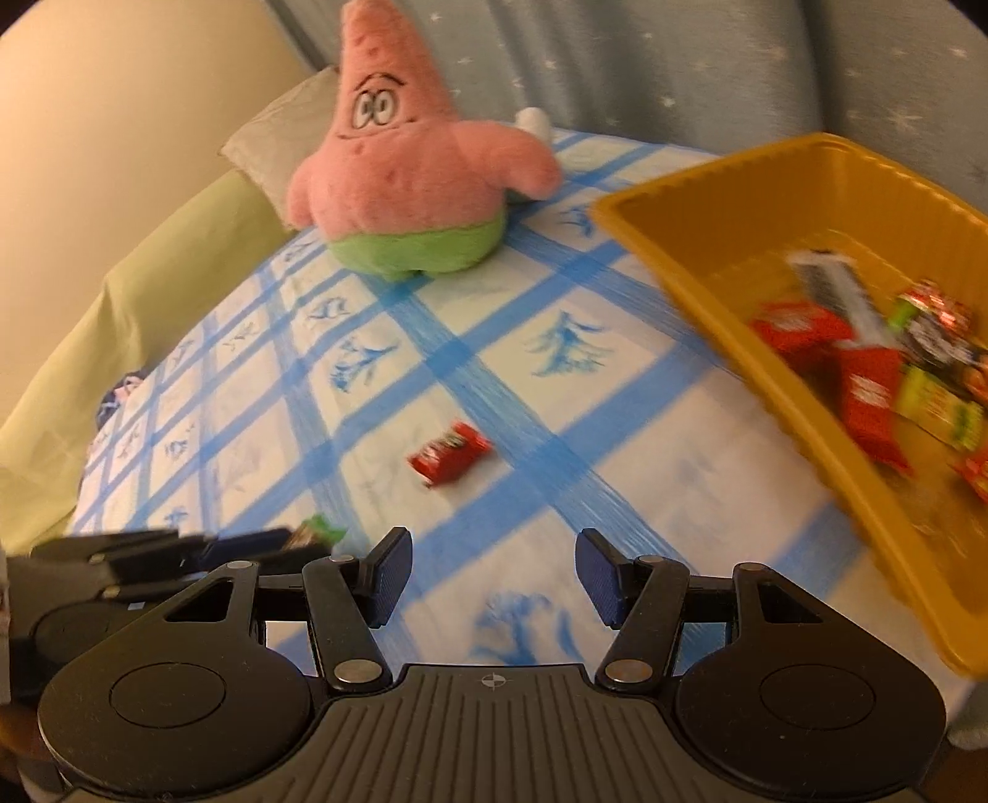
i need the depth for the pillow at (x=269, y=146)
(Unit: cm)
101.1
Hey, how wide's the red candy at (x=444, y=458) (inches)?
0.8
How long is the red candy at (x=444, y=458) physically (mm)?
36
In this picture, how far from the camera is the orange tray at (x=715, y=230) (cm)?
23.9
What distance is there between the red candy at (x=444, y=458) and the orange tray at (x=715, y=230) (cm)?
20.9
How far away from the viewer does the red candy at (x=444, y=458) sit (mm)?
227
